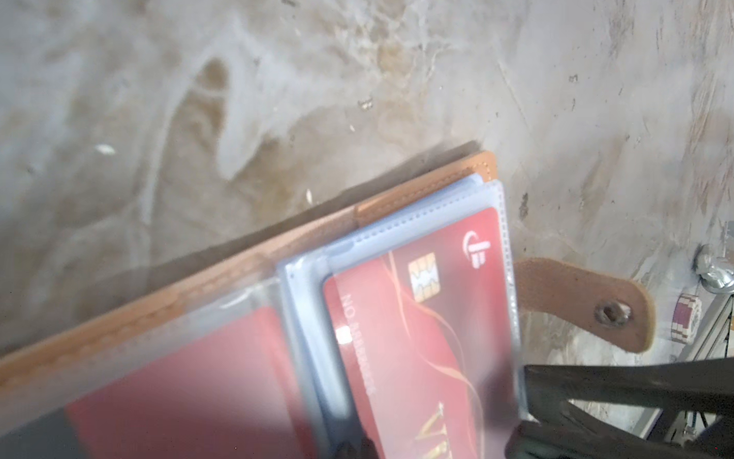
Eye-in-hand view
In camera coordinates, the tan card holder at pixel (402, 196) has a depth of 0.097 m.
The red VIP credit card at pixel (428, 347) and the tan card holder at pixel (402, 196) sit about 0.039 m from each other.
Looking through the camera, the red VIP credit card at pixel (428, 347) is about 0.093 m away.
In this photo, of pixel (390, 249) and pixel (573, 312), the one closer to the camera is pixel (390, 249).
